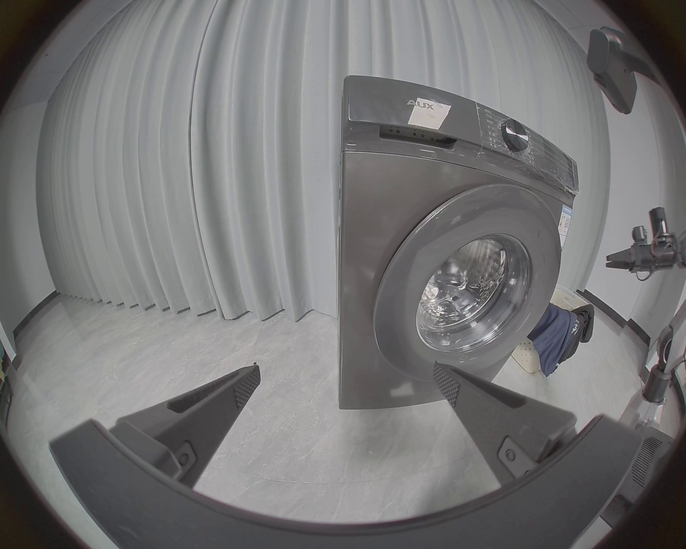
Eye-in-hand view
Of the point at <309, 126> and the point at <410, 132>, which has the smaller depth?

the point at <410, 132>

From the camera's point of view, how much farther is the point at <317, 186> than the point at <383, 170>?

46.6 centimetres

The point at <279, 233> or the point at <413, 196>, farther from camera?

the point at <279, 233>

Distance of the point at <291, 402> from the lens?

57.1 centimetres

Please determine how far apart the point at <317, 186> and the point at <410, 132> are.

55.5 centimetres

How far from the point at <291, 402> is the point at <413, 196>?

71.7 centimetres

